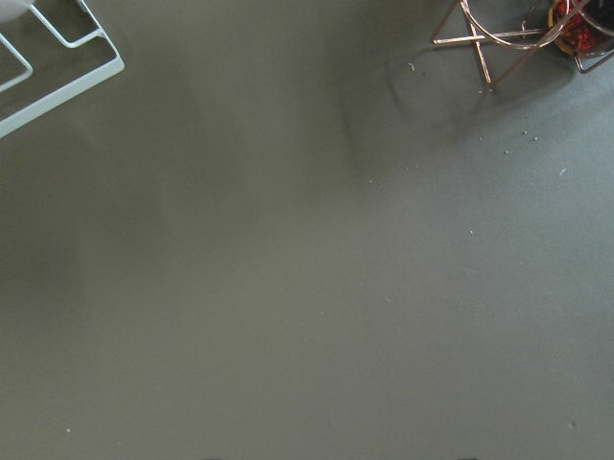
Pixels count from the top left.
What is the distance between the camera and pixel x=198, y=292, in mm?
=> 318mm
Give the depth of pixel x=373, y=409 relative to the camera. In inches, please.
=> 12.5in
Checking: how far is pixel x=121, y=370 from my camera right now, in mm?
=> 304mm
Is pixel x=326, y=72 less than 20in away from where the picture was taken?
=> yes
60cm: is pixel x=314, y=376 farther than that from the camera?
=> no
